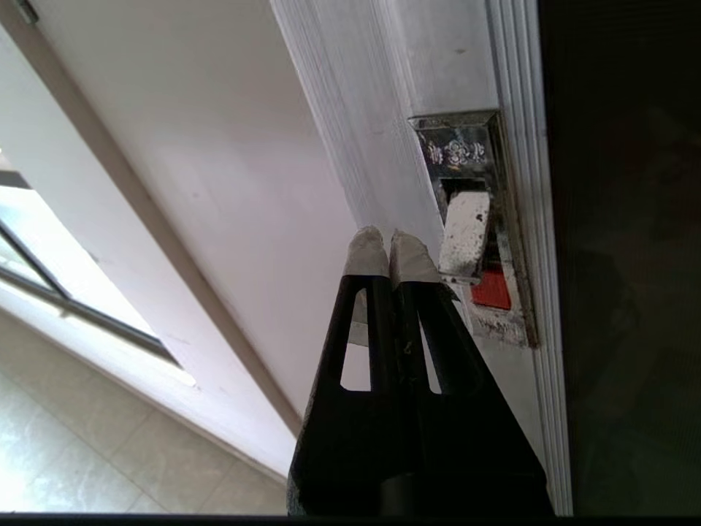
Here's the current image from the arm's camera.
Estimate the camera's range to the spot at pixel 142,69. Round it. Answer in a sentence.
I'd estimate 2 ft.

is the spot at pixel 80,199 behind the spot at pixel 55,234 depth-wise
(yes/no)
no

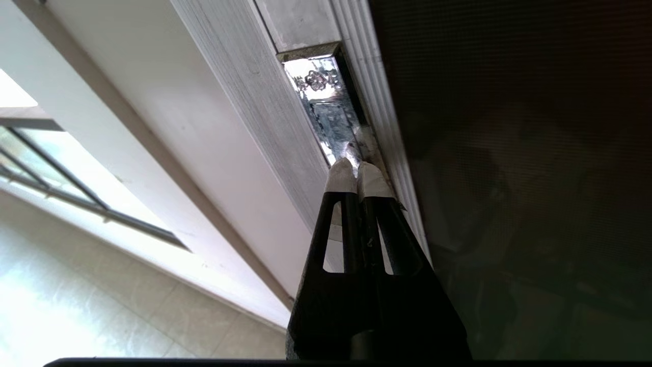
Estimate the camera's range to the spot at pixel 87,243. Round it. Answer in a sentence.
I'd estimate 9 ft.

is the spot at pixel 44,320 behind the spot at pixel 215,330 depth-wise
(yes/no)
yes

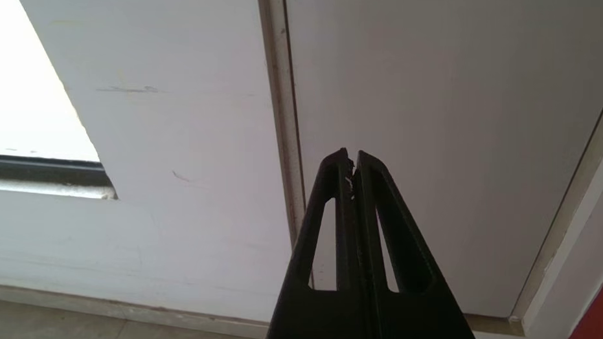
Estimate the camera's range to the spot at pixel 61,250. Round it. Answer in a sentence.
I'd estimate 4 ft.

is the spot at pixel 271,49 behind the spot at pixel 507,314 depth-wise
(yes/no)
no

